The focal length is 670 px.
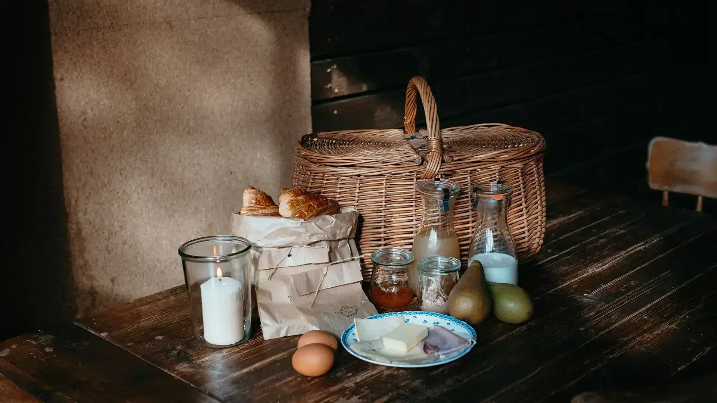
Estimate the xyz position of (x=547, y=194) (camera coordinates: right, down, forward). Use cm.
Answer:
(59, -2, 208)

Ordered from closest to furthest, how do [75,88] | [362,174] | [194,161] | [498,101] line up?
[362,174], [75,88], [194,161], [498,101]

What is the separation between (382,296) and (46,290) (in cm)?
98

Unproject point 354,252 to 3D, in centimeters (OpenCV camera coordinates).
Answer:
(-1, 10, 129)

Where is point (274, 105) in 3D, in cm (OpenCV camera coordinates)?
(-27, -31, 215)

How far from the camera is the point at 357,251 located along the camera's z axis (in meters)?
1.32

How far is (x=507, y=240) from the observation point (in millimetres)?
1312

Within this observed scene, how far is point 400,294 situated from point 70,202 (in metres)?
0.96

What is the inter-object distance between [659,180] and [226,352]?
1675 millimetres

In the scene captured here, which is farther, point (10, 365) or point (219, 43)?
point (219, 43)

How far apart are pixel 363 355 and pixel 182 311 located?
415mm

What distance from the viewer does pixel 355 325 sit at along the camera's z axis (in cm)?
112

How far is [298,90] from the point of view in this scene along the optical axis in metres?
2.20

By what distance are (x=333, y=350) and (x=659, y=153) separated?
1.58m

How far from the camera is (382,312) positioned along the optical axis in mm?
1252

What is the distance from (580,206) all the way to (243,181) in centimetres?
103

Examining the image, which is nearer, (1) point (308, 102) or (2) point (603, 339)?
(2) point (603, 339)

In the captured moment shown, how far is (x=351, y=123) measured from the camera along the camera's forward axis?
93.4 inches

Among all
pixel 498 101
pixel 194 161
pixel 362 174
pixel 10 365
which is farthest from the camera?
pixel 498 101

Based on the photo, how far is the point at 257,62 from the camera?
6.81 ft

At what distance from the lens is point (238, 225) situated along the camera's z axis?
122 centimetres

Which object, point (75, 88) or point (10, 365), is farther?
point (75, 88)

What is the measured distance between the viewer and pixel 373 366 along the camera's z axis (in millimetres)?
1055
